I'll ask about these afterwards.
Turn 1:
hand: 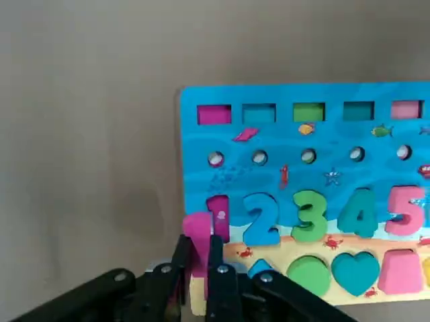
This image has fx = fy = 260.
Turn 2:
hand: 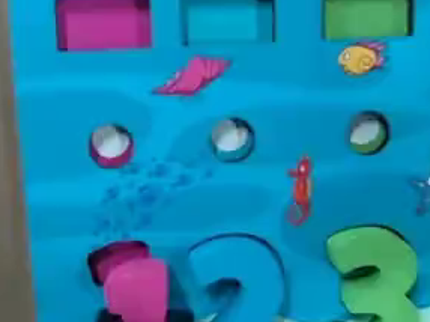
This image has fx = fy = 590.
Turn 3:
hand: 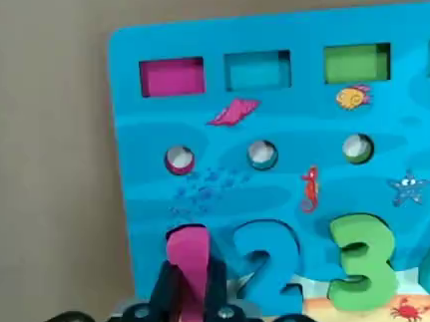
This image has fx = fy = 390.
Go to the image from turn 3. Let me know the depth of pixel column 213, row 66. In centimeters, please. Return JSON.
{"value_cm": 15.8}
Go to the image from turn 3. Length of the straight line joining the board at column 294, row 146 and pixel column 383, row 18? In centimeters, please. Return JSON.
{"value_cm": 6.2}
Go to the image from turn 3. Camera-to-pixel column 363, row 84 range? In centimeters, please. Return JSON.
{"value_cm": 15.7}
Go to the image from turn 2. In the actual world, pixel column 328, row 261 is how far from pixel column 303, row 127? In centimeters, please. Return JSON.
{"value_cm": 4.1}
